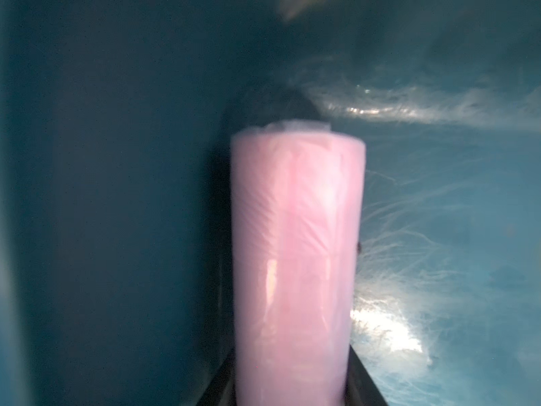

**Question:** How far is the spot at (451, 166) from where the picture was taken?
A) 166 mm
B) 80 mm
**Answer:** B

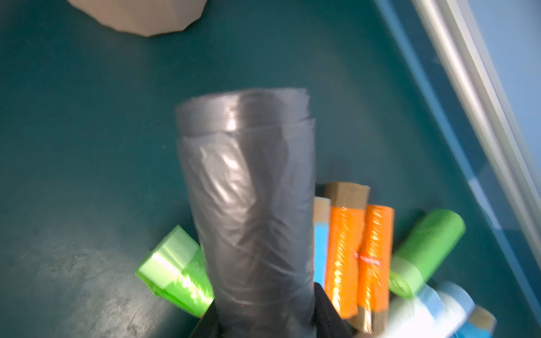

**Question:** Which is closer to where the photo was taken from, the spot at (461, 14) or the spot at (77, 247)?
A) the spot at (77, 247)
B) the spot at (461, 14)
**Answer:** A

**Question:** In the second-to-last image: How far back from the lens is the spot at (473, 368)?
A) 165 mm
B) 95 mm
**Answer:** B

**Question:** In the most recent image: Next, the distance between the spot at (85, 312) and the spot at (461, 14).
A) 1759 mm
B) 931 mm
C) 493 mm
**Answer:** C

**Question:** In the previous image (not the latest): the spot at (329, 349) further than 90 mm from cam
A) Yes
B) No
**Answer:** B

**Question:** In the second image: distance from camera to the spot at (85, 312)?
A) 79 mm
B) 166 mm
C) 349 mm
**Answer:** B

